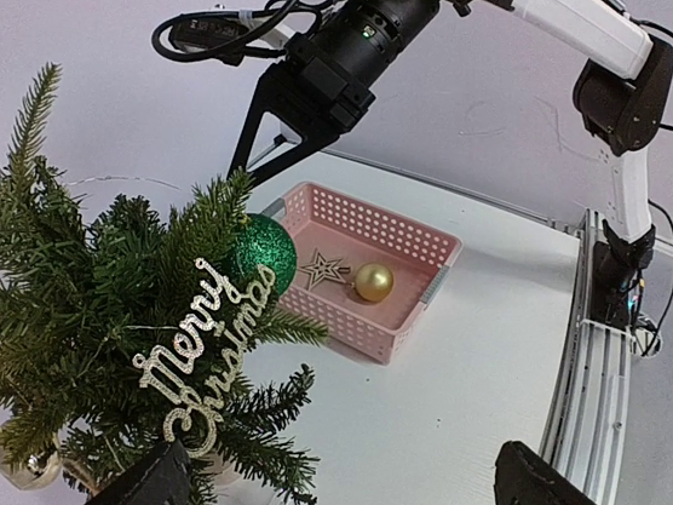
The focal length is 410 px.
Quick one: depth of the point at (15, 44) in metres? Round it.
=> 0.37
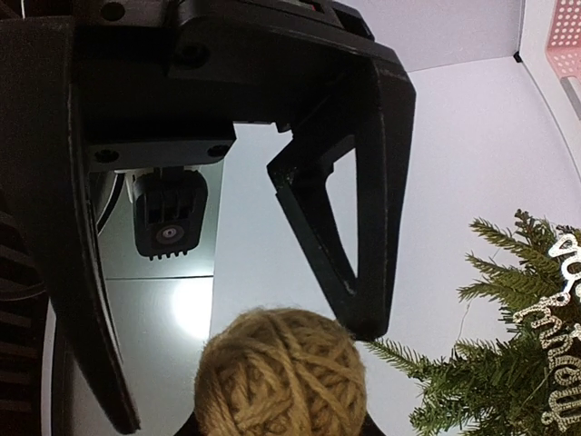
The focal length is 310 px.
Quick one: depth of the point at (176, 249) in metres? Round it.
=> 0.17
